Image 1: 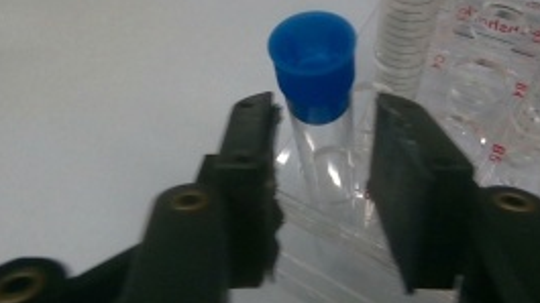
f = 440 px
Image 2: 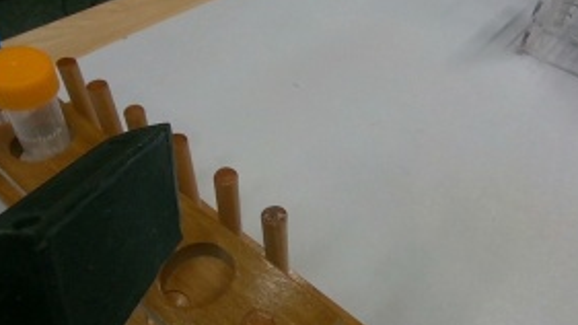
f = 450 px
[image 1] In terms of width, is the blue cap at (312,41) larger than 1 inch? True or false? False
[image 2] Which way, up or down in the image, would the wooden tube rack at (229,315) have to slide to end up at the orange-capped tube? Up
